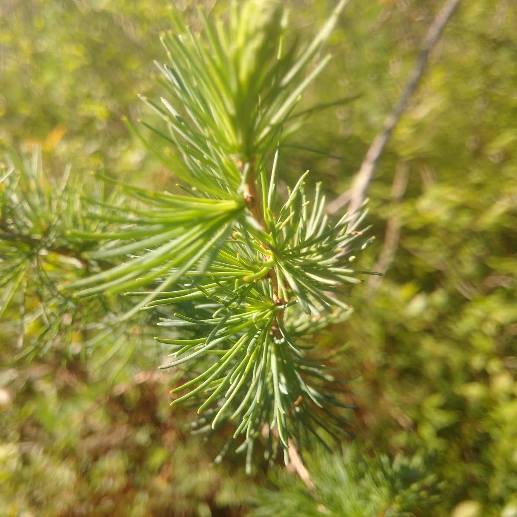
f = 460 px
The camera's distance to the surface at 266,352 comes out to 147 mm.
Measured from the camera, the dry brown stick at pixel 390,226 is 314 mm away.
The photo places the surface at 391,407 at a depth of 266 mm.
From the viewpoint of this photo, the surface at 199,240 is 121 mm away.
